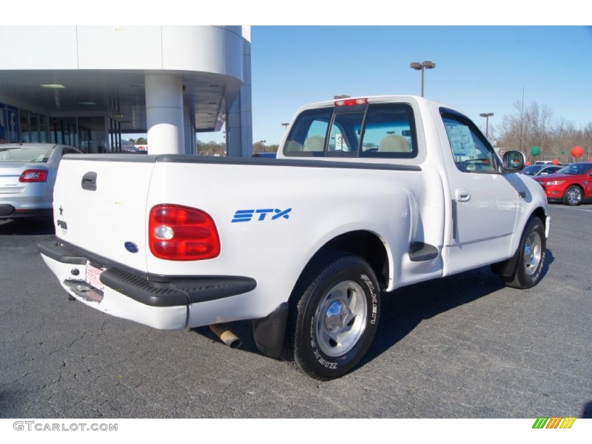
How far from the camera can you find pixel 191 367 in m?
3.47

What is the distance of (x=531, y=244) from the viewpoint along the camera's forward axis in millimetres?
5648

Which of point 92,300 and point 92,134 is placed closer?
point 92,300

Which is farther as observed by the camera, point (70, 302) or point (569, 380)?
point (70, 302)

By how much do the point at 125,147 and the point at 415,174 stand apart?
48247mm

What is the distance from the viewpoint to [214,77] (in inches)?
600

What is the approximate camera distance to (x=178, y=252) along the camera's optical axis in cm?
256

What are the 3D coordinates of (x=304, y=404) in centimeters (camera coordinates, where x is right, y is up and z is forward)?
(5, -112, 298)

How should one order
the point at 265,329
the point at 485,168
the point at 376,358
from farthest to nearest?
the point at 485,168 → the point at 376,358 → the point at 265,329

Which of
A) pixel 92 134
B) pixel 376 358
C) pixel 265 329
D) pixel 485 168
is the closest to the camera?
pixel 265 329

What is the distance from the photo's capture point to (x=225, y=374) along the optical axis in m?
3.36

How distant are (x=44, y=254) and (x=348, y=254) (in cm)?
223

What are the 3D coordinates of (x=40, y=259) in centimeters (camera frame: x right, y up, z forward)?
(-353, -52, 675)

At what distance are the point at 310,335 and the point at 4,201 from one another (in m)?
6.85

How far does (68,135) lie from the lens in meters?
25.6

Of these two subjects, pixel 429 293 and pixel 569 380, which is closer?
pixel 569 380

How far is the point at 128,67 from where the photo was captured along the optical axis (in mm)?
13828

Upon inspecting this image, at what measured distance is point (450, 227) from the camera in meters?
4.09

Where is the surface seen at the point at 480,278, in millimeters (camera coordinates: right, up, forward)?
(2327, -712, 6176)

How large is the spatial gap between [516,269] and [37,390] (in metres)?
4.71

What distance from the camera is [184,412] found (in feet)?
9.43

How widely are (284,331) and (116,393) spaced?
3.78 ft

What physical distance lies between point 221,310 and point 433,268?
204cm
